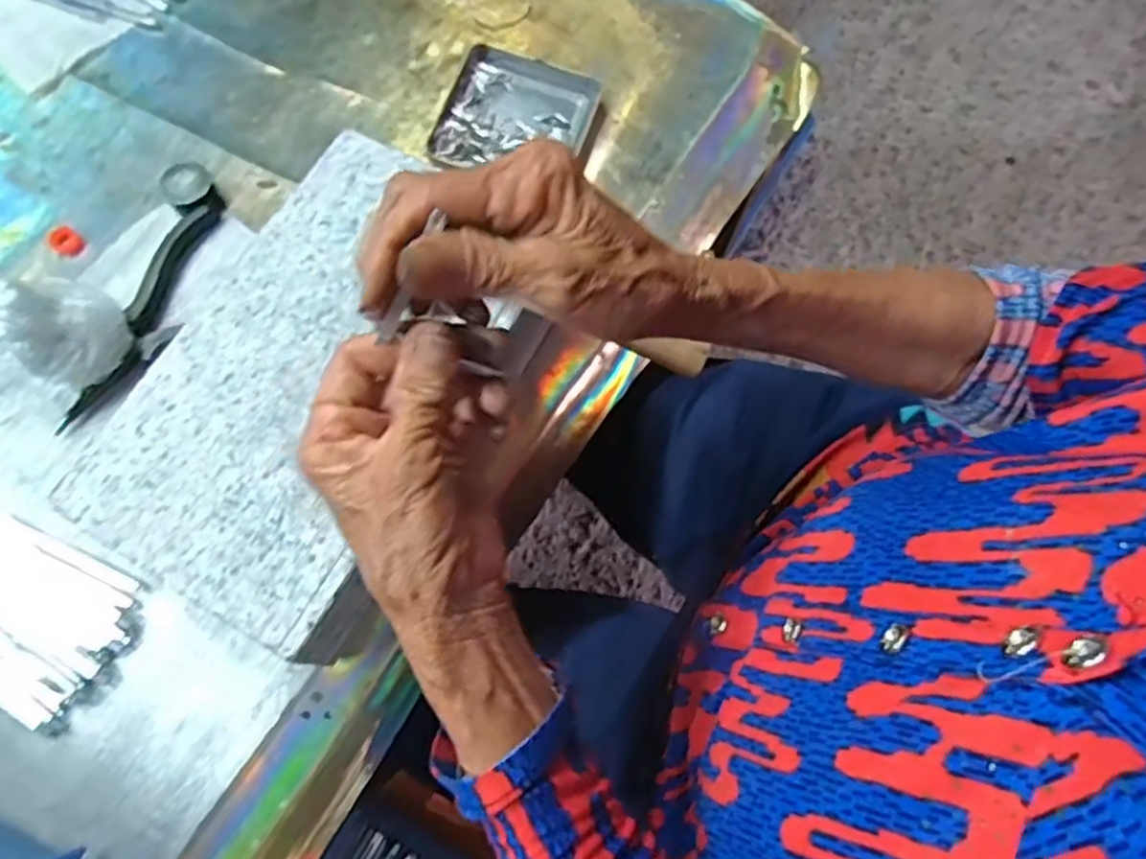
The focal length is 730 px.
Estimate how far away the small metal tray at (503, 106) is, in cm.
49.5
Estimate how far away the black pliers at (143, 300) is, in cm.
44.1
